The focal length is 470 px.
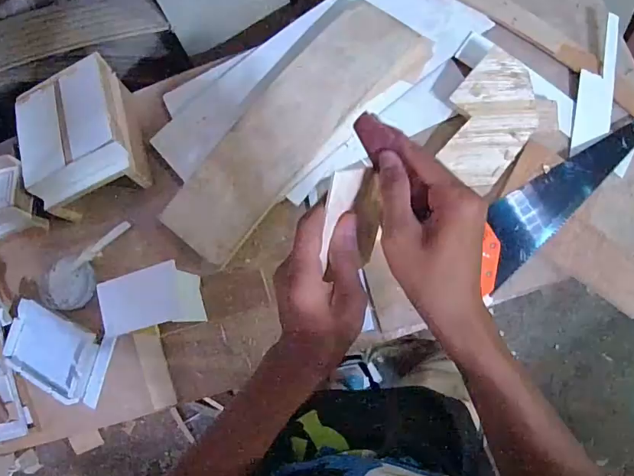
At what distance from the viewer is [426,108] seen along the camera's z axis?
27.07 inches

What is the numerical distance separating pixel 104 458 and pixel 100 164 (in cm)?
113.4

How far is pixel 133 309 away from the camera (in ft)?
1.770

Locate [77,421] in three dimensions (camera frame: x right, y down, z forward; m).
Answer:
(-0.386, 0.276, 0.633)

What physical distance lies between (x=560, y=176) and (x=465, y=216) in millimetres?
476

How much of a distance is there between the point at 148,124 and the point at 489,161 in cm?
52.6

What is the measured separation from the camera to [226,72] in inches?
27.96

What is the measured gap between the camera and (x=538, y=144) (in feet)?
2.189

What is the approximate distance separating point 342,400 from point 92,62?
578 mm

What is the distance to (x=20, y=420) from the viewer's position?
0.604 metres

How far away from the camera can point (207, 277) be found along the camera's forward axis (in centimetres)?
66.3

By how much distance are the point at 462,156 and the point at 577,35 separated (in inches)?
14.15

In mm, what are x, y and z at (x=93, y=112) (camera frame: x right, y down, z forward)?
(-310, -181, 587)

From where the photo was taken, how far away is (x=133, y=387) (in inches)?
25.03

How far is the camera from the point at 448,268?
0.954ft

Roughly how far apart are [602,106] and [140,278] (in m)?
0.758

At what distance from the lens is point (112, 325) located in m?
0.536

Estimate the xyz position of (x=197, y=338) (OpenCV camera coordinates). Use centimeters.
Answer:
(-17.7, 14.3, 66.2)
